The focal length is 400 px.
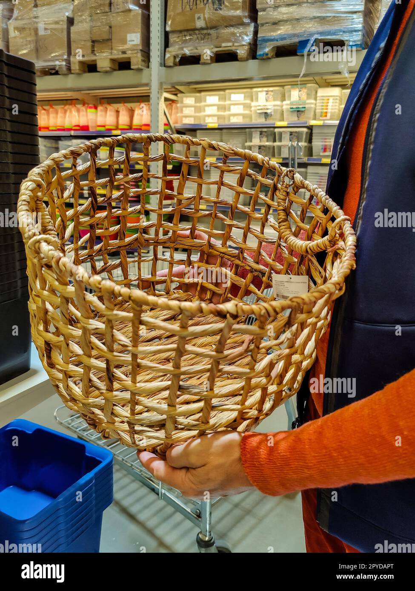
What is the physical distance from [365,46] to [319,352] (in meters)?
2.19

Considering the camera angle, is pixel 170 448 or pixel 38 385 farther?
pixel 38 385

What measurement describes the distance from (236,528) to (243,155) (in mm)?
1168

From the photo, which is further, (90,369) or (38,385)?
(38,385)

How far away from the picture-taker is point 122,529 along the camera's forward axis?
129 cm

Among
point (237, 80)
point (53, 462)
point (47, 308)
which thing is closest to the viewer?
point (47, 308)

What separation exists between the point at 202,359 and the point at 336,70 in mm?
2084

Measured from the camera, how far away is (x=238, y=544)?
1.25 metres

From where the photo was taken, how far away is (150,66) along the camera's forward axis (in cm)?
254

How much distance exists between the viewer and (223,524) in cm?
133

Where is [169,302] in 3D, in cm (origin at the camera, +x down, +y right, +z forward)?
(1, -3, 35)

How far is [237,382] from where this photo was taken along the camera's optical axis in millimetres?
607

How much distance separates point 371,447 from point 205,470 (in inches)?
6.9

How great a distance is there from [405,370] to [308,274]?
28cm

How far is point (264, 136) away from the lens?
2648 mm

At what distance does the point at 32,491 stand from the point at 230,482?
0.65m

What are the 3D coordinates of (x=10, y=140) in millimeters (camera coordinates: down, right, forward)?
(-269, -341, 701)

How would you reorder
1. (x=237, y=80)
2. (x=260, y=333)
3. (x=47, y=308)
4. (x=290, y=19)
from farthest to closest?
1. (x=237, y=80)
2. (x=290, y=19)
3. (x=47, y=308)
4. (x=260, y=333)

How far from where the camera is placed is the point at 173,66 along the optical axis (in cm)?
250

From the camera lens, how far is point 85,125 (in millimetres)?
3154

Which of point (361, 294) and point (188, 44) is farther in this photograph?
point (188, 44)

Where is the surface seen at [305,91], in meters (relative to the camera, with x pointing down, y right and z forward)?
(-1.23, 0.59, 2.44)

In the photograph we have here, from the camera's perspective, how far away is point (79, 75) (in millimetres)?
2799
